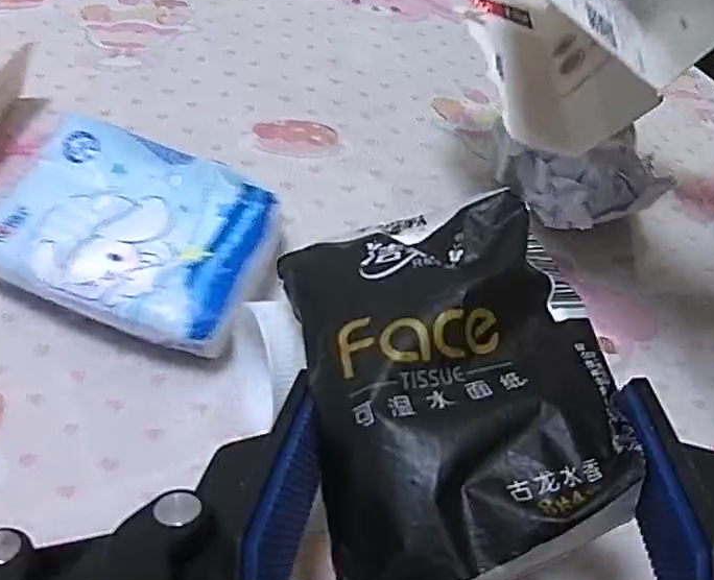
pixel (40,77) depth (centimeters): 21.8
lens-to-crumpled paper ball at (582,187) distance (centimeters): 19.0
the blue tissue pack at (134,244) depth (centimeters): 15.6
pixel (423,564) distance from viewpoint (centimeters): 9.2
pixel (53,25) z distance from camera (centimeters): 24.1
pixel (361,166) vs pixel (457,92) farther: pixel (457,92)
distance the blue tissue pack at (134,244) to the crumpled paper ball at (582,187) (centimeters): 13.3
